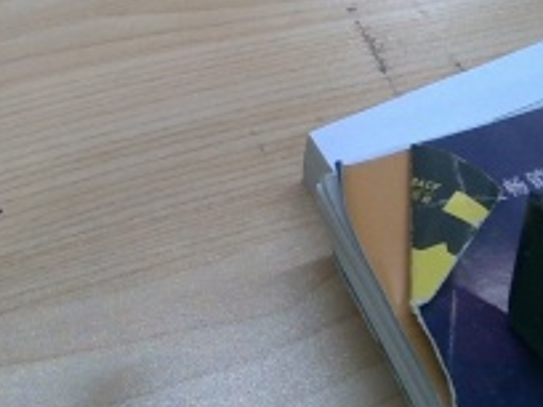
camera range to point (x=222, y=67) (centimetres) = 17
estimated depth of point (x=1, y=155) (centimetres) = 16
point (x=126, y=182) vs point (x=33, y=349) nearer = point (x=33, y=349)
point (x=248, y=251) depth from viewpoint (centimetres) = 14
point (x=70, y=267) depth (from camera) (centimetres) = 14
